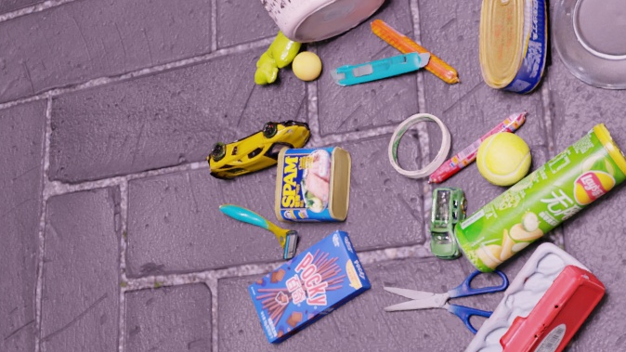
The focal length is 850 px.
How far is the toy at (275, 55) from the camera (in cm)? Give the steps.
Endpoints: (292, 40), (257, 84)
Actual size ~ 8.0 cm
Apparent size = sqrt((292 - 257)**2 + (84 - 40)**2) = 56 px
Distance = focal length * actual size / apparent size = 850 * 8.0 / 56 = 121.4 cm
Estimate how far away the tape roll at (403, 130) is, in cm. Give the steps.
Endpoints: (419, 113), (419, 178)
Actual size ~ 8.4 cm
Apparent size = 178 - 113 = 65 px
Distance = focal length * actual size / apparent size = 850 * 8.4 / 65 = 109.8 cm
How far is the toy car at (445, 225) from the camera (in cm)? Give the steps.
Endpoints: (449, 187), (445, 259)
Actual size ~ 9.0 cm
Apparent size = sqrt((449 - 445)**2 + (259 - 187)**2) = 72 px
Distance = focal length * actual size / apparent size = 850 * 9.0 / 72 = 106.2 cm
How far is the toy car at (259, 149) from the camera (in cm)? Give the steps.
Endpoints: (209, 169), (310, 129)
Actual size ~ 14.9 cm
Apparent size = sqrt((310 - 209)**2 + (169 - 129)**2) = 109 px
Distance = focal length * actual size / apparent size = 850 * 14.9 / 109 = 116.2 cm
